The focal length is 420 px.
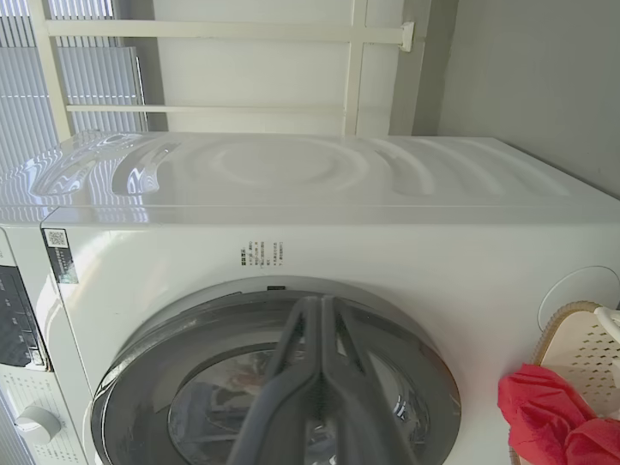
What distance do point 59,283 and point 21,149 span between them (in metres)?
0.893

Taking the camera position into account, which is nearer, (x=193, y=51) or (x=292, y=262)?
(x=292, y=262)

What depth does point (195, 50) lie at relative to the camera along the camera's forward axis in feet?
3.321

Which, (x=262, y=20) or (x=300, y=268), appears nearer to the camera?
(x=300, y=268)

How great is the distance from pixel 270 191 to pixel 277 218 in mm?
62

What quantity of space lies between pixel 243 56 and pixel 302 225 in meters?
0.762

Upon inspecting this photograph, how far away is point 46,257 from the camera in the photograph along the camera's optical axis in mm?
412

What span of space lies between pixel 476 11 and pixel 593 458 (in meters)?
0.829

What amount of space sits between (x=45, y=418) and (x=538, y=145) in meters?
0.805

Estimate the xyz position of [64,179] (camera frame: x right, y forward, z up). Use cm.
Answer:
(-28.5, 48.5, 6.1)

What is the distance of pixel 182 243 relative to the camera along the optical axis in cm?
40.7

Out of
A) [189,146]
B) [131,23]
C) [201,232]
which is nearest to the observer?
[201,232]

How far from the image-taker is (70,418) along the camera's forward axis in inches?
20.72

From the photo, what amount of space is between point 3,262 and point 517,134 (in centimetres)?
75.7

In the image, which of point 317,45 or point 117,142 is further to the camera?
point 317,45

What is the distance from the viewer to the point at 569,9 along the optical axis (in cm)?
61.2

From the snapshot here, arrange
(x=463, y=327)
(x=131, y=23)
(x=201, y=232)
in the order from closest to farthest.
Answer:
(x=201, y=232) < (x=463, y=327) < (x=131, y=23)

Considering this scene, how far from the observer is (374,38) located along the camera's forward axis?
1.000 m

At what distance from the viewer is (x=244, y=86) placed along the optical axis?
1.059 metres

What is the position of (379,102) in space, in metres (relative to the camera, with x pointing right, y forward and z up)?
(0.185, 1.125, 0.345)

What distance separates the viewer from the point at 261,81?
1.056 meters

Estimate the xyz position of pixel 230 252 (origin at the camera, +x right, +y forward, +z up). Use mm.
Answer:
(-78, 415, -20)

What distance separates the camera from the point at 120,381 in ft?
1.441
